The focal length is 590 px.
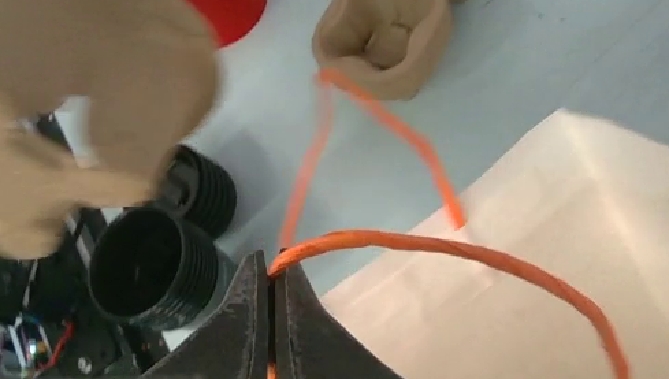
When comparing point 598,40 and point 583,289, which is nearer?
point 583,289

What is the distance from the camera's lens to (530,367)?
1.423 ft

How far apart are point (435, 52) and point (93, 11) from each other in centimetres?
38.8

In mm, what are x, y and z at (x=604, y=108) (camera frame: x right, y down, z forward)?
(210, -63, 486)

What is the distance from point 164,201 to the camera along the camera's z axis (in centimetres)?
54.1

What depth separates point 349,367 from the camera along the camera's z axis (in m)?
0.081

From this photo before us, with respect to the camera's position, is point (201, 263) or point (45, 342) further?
point (45, 342)

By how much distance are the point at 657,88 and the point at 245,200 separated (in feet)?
1.181

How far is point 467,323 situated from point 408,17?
0.266 m

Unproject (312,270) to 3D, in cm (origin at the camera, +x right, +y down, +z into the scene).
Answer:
(-2.1, 7.2, 52.6)

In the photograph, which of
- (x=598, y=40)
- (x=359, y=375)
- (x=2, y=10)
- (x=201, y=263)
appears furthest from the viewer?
(x=598, y=40)

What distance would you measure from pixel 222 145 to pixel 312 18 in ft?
0.542

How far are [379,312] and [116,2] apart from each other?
38.3 centimetres

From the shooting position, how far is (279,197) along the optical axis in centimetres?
56.3

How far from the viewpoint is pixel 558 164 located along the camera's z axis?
18.86 inches

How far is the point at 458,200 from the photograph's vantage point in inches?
19.59

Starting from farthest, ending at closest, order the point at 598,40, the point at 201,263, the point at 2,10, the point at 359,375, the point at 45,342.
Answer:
the point at 45,342 > the point at 598,40 > the point at 201,263 > the point at 2,10 > the point at 359,375

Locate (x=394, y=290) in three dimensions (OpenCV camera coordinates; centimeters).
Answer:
(4.8, 8.3, 49.1)

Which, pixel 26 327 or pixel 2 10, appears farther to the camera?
pixel 26 327

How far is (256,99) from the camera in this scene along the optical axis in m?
0.617

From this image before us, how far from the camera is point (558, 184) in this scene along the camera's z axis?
0.473 metres

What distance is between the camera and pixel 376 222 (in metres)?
0.518

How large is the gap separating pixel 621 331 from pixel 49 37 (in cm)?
41.3
